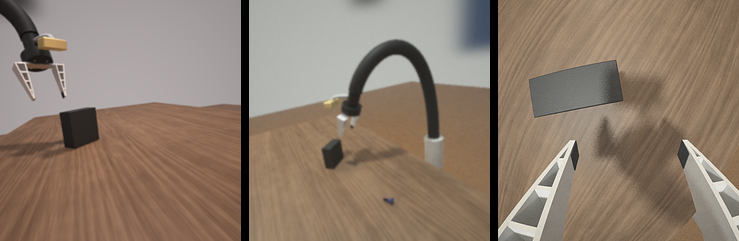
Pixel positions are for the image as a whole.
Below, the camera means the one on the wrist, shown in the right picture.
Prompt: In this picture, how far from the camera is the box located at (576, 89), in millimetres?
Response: 155 mm

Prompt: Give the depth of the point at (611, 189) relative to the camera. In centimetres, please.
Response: 27.0 cm

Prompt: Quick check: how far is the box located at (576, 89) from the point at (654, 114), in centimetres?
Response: 14.6 cm

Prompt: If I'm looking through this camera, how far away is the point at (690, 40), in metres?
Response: 0.247 m

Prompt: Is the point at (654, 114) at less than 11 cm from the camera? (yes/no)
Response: No

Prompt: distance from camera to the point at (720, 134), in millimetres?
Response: 268 mm

